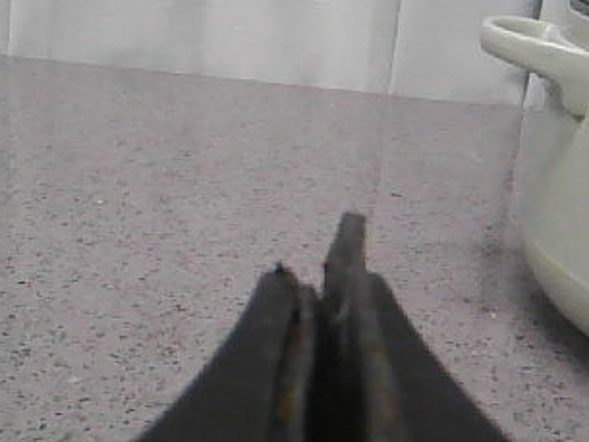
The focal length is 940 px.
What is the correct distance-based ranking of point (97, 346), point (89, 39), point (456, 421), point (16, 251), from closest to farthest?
1. point (456, 421)
2. point (97, 346)
3. point (16, 251)
4. point (89, 39)

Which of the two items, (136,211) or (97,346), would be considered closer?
(97,346)

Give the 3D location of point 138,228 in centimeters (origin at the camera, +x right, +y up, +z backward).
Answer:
(-7.5, -0.3, -46.4)

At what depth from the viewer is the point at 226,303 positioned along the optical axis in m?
0.40

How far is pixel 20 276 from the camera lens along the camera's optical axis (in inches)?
15.98

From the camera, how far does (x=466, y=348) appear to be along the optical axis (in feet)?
1.23

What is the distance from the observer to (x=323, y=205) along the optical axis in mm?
518

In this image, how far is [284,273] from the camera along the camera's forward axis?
0.423ft

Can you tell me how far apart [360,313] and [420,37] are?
687 millimetres

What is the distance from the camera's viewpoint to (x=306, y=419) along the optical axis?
10.6cm

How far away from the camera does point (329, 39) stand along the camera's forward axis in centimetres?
78.1

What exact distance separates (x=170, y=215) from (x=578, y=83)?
0.736 feet

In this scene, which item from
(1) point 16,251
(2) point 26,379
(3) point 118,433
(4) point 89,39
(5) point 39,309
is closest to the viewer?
(3) point 118,433

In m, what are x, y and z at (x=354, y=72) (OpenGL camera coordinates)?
(0.051, 0.125, -0.791)

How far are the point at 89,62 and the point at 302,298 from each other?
0.71 m

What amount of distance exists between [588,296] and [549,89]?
83 mm

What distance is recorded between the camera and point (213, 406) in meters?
0.09

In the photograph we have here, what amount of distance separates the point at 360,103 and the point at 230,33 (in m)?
0.13

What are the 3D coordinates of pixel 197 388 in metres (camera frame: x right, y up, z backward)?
(-0.009, -0.016, -0.092)

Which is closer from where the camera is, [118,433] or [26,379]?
[118,433]

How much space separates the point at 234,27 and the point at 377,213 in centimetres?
32.7

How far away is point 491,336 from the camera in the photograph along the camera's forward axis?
1.260ft

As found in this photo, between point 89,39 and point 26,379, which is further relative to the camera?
point 89,39
